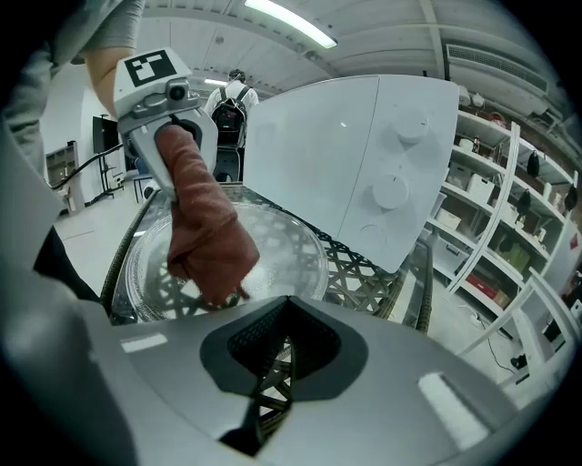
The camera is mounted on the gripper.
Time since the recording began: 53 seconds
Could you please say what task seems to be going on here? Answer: Wiping a round clear plate
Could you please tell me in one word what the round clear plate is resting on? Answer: Table
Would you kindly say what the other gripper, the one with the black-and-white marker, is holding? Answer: A reddish-brown cloth
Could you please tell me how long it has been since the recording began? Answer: 53 seconds
Give the depth of the cloth at (205, 227) relative to the camera. Answer: ~90 millimeters.
